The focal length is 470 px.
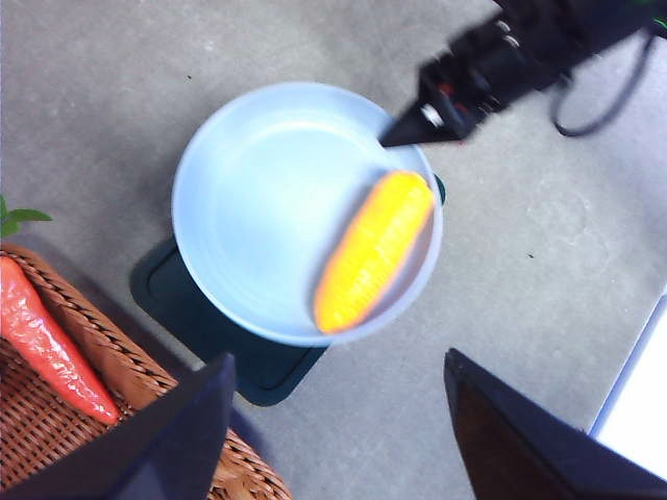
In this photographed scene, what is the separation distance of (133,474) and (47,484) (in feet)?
0.039

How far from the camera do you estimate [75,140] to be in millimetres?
433

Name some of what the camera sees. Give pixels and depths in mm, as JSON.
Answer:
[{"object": "black rectangular tray", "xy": [177, 302], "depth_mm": 397}, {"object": "light-blue plate", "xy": [261, 199], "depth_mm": 400}, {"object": "red-orange carrot", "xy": [47, 344], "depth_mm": 329}, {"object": "wicker basket", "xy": [63, 417], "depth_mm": 356}, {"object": "orange-yellow corn", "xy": [375, 250], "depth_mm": 370}]

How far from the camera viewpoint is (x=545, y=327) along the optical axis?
0.451 metres

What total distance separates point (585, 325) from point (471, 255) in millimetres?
127

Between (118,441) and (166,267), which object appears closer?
(118,441)

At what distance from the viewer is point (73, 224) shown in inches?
16.15

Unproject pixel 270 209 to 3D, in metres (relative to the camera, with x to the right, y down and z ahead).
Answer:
(-0.060, -0.034, 0.399)

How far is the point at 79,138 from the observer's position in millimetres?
434

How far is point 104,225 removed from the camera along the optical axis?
413 millimetres

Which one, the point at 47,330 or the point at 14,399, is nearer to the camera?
the point at 47,330

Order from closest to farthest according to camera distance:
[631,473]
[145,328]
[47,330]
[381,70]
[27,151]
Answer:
[631,473]
[47,330]
[145,328]
[27,151]
[381,70]

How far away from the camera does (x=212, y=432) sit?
0.105 metres

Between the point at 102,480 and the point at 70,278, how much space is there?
0.378 meters

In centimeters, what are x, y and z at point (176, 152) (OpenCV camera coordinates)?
(-15.3, -9.1, 44.2)

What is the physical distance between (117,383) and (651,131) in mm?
597

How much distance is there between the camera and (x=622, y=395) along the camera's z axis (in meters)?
0.443

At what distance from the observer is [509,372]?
432mm
